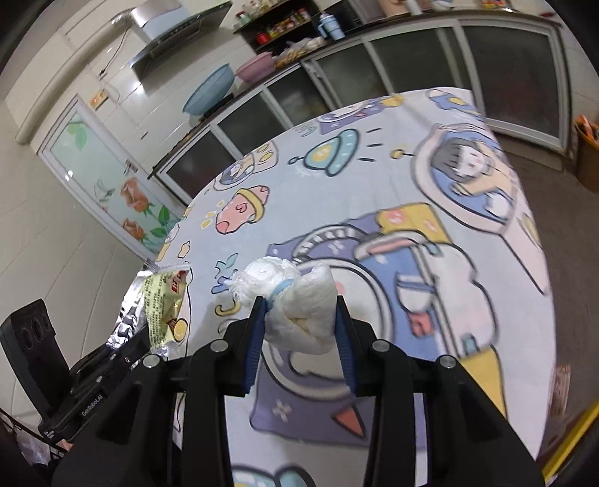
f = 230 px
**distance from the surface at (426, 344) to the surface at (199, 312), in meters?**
0.337m

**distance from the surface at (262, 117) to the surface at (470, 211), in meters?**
1.655m

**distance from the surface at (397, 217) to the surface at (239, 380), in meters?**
0.250m

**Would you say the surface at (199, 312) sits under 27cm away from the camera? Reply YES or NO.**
NO

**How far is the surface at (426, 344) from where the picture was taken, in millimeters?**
160mm

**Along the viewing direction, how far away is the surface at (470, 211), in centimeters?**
20.3cm

